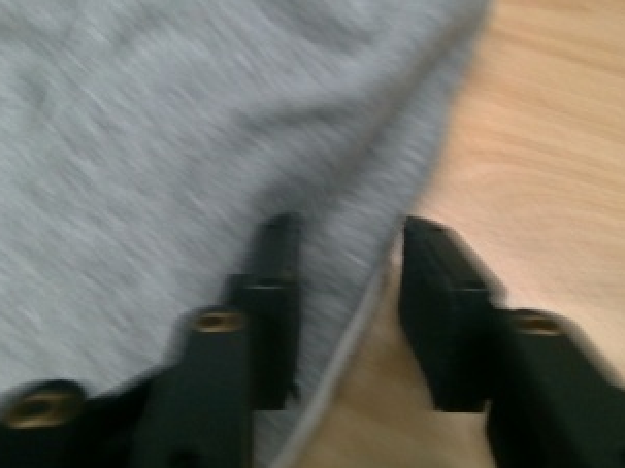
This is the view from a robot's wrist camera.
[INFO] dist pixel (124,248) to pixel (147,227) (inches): 0.3
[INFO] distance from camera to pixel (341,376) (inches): 3.8
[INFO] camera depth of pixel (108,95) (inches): 5.0
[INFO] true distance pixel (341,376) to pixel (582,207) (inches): 3.2
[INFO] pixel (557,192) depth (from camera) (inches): 4.9
